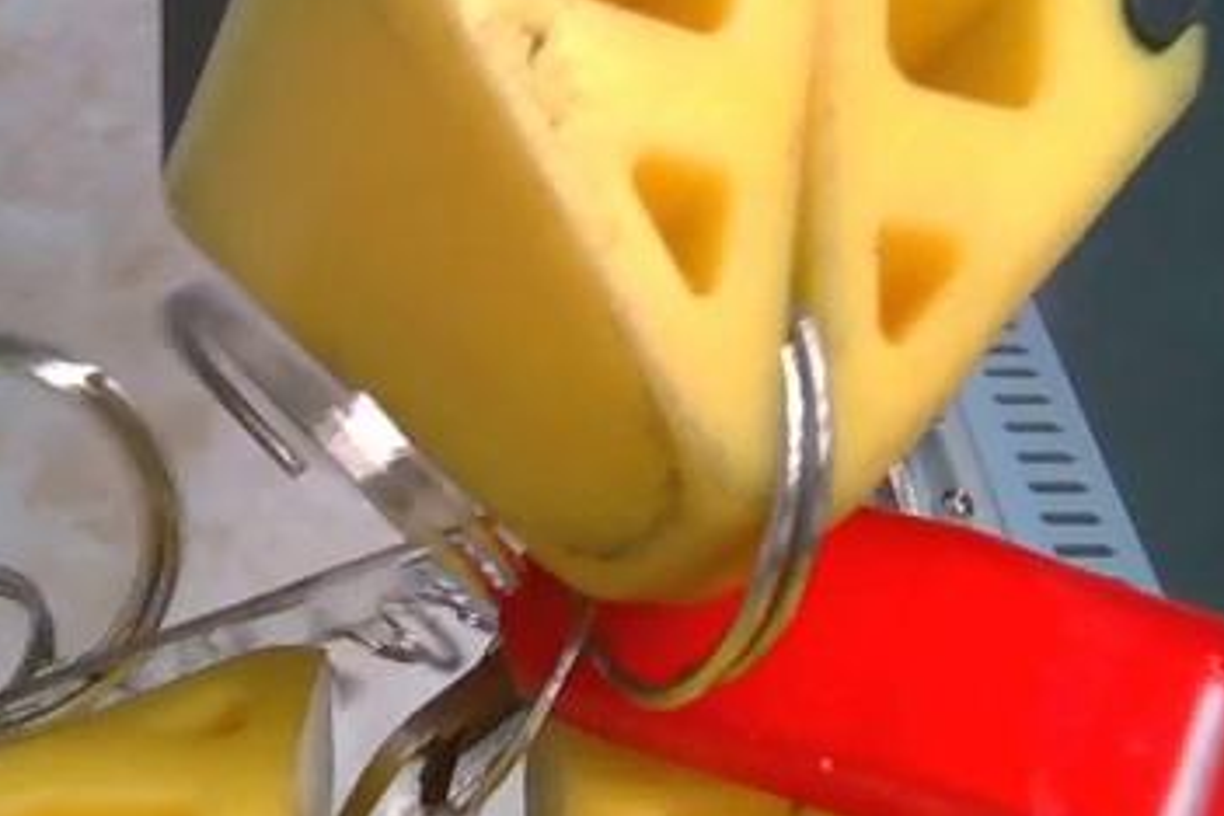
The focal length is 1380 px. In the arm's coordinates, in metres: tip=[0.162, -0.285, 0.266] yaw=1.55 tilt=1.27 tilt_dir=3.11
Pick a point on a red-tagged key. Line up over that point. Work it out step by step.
Red-tagged key: pixel (1058, 730)
Spot straight below the gripper: (431, 721)
Error right in the image ~ 0.027 m
Error up in the image ~ -0.015 m
Image right, in the arm's axes = (cos(yaw), sin(yaw)) = (cos(1.55), sin(1.55)) = (0.021, 1.000)
Image up, in the arm's axes = (-sin(yaw), cos(yaw)) = (-1.000, 0.021)
Move = error right * image right + error up * image up = 0.027 * (0.021, 1.000) + (-0.015) * (-1.000, 0.021) = (0.016, 0.027) m
New position = tip + move = (0.162, -0.285) + (0.016, 0.027) = (0.178, -0.258) m
Length of the move = sqrt(0.016**2 + 0.027**2) = 0.031 m
Already lined up (within 0.02 m)? 0.031 >= 0.02, so no
